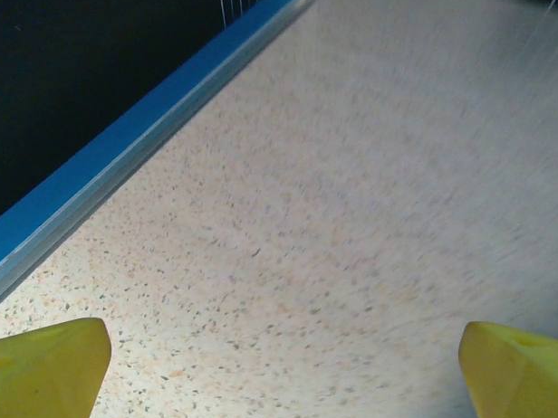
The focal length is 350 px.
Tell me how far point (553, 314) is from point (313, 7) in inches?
16.51

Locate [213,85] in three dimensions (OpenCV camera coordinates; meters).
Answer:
(-0.070, -0.132, 0.376)

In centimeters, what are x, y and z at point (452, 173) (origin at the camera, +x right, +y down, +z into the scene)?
(14.6, -3.0, 29.5)

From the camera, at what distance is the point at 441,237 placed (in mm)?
261

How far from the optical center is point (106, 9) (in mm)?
298

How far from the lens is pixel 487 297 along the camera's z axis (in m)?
0.235

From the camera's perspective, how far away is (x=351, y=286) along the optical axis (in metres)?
0.242

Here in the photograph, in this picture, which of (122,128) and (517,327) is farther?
(122,128)

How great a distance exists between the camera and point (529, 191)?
28.4cm

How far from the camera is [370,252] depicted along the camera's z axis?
25.6cm

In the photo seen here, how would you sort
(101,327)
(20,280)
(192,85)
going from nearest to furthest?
(101,327), (20,280), (192,85)

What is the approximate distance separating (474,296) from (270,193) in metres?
0.165

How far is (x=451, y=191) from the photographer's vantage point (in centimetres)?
28.5

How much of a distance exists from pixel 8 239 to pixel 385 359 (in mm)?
297

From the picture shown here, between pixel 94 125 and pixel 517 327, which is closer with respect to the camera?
pixel 517 327

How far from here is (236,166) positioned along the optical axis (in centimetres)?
30.5

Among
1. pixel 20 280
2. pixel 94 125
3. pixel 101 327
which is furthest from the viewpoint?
pixel 94 125

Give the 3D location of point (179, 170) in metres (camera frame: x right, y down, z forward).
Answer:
(-0.085, -0.033, 0.303)

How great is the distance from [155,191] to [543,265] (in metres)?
0.298

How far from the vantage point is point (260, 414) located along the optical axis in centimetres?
20.0

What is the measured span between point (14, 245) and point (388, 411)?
0.293 metres

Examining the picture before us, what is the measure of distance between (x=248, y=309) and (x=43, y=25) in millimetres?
259

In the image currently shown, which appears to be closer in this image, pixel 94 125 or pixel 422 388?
pixel 422 388
